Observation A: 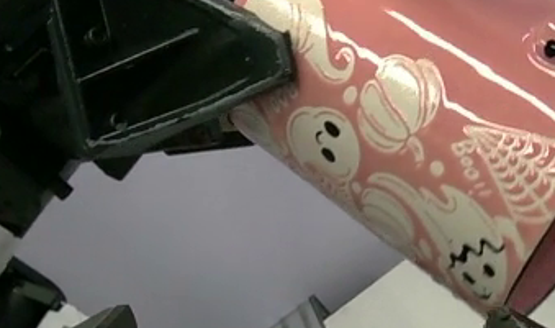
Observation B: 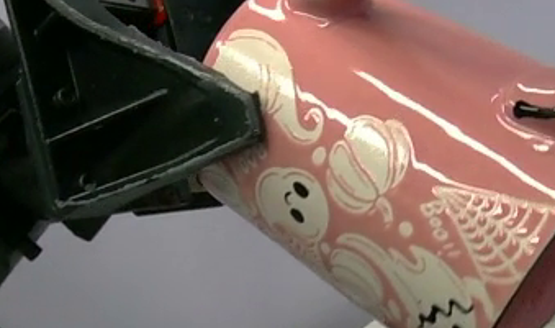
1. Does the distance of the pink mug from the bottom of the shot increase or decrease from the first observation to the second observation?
decrease
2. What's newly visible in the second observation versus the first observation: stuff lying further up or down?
up
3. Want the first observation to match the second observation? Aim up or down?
up
